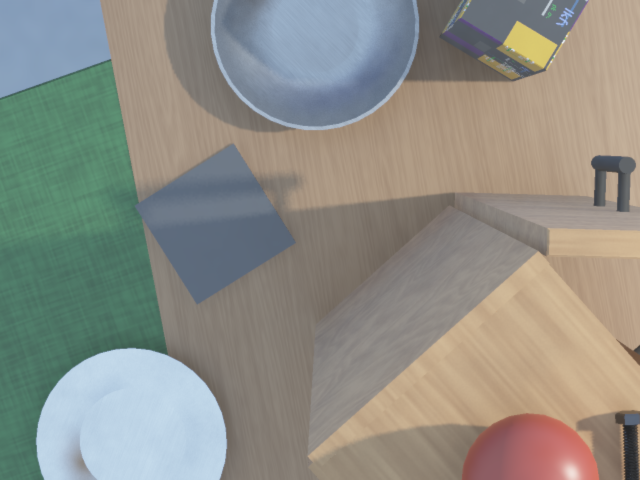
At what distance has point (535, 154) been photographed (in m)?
1.441

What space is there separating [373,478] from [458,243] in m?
0.324

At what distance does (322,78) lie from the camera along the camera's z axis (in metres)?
1.434

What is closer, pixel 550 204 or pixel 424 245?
pixel 550 204

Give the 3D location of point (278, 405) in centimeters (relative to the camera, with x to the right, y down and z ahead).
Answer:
(-3.6, 14.2, 145.5)

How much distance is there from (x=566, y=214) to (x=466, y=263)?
0.221 feet

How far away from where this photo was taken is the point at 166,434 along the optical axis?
4.765ft

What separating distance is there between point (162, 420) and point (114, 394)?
0.047 meters

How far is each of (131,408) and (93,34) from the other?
0.993 meters

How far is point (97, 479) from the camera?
57.28 inches

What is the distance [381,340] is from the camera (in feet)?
3.314

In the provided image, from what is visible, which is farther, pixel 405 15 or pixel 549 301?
pixel 405 15

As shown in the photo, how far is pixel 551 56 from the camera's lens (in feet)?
3.990

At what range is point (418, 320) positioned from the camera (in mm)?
959

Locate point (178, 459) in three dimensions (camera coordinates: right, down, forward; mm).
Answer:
(-121, 188, 1454)

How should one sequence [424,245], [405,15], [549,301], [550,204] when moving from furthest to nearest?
1. [405,15]
2. [424,245]
3. [550,204]
4. [549,301]

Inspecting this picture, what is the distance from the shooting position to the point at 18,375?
1455 mm

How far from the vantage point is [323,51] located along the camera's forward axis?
1433mm

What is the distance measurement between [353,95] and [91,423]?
1.173ft

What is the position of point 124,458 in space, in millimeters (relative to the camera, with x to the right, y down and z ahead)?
(-167, 187, 1454)

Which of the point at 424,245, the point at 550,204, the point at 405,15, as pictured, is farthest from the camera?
the point at 405,15

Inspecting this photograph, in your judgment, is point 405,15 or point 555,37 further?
point 405,15

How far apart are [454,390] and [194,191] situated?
0.635m
